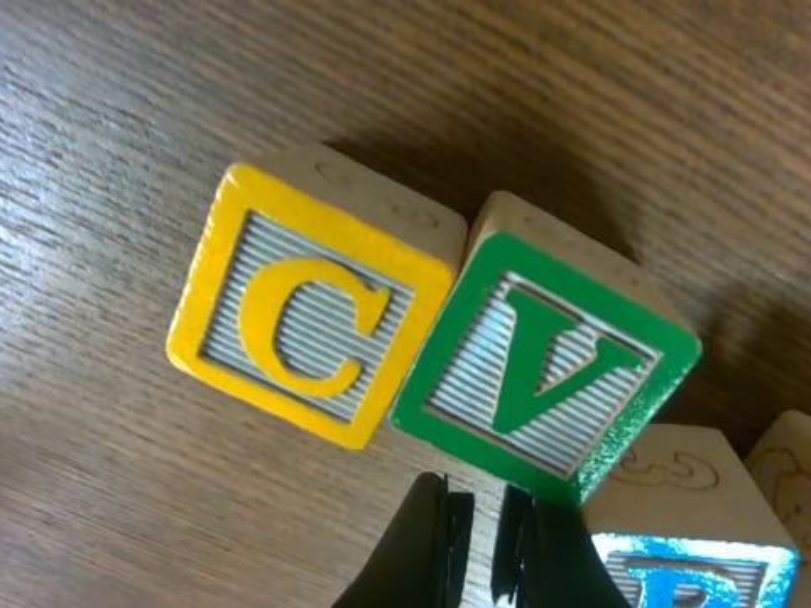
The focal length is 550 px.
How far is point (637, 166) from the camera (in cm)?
8.8
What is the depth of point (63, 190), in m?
0.097
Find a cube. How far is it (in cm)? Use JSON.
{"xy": [328, 262], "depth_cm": 6.7}
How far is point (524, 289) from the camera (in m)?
0.066
